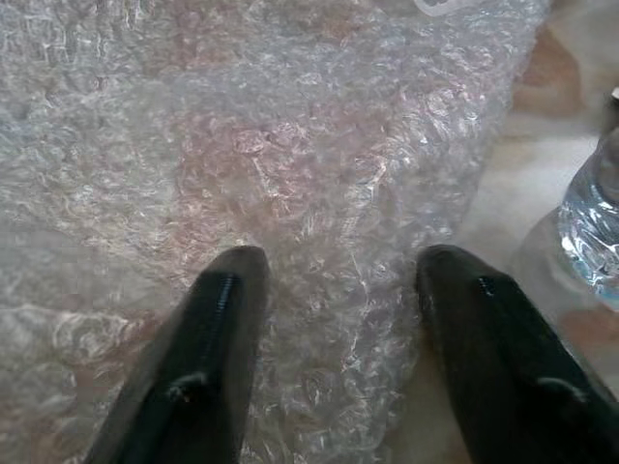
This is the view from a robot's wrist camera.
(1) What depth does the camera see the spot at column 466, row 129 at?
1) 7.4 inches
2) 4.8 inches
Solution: 2
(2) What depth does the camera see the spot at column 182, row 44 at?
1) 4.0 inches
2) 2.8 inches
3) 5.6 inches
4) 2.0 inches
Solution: 3
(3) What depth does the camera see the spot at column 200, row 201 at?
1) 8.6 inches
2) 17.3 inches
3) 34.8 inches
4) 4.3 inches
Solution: 4
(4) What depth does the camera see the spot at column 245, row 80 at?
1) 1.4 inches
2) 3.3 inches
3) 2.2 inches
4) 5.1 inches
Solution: 4
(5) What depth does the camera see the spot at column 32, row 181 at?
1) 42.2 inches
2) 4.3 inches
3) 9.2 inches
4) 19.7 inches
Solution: 2
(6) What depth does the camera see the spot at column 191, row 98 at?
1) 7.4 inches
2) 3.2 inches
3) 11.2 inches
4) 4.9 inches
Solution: 4
